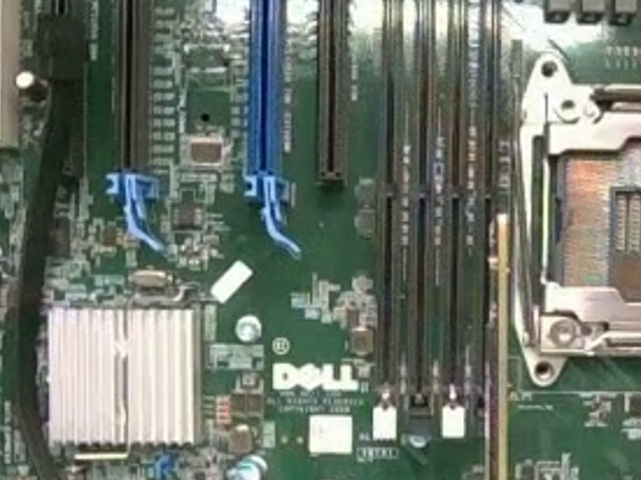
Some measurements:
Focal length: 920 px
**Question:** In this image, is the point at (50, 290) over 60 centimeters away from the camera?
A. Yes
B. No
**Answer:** B

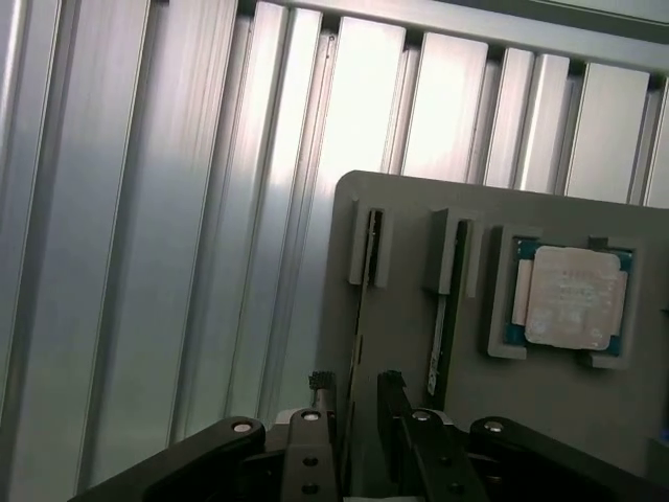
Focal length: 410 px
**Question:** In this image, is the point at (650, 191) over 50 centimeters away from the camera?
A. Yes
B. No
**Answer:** B

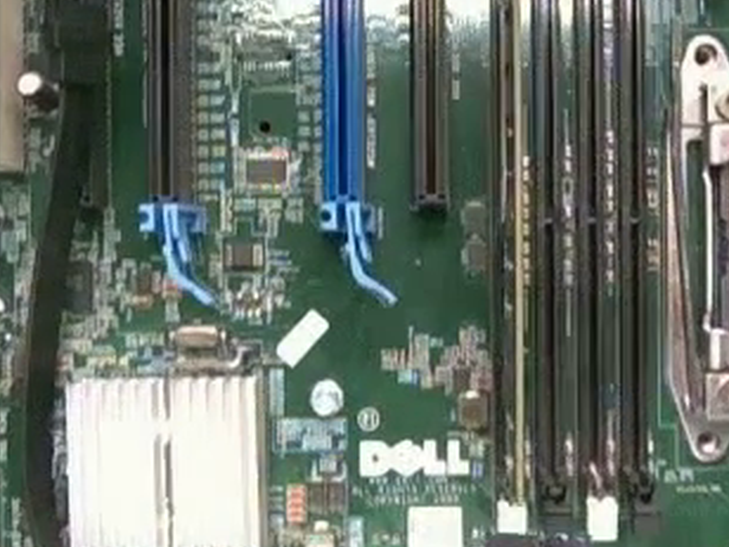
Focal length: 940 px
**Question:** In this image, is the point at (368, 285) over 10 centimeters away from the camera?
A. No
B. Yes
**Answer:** B

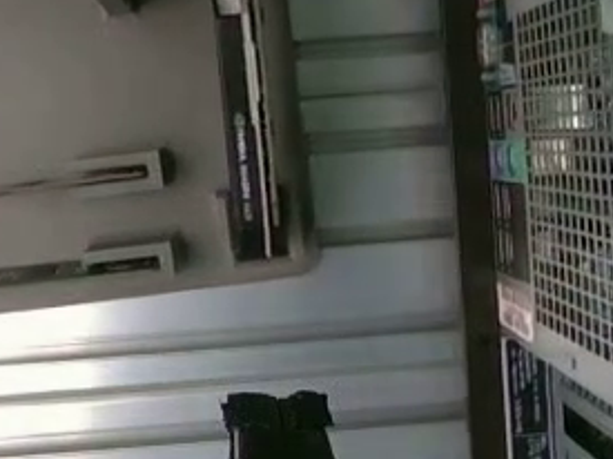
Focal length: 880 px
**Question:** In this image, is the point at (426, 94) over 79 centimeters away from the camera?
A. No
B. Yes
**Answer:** A

